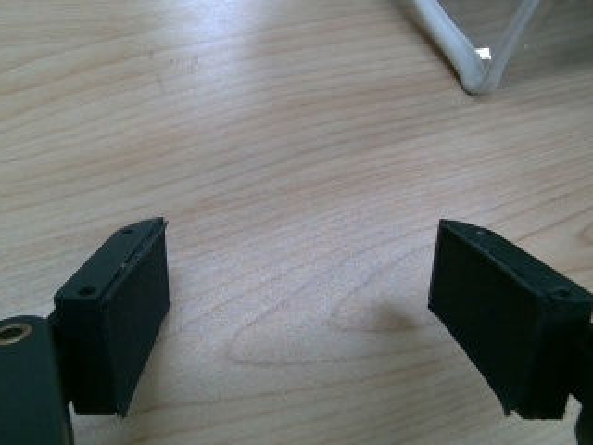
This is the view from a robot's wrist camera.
Along the camera's viewing axis, the point at (301,210) is 124 mm out.
Seen from the camera, the point at (164,208) lies at a depth of 117 mm.
Measured from the camera, the point at (143,128) is 131 mm away.
The z-distance from the camera to the point at (6,190) is 111 mm.
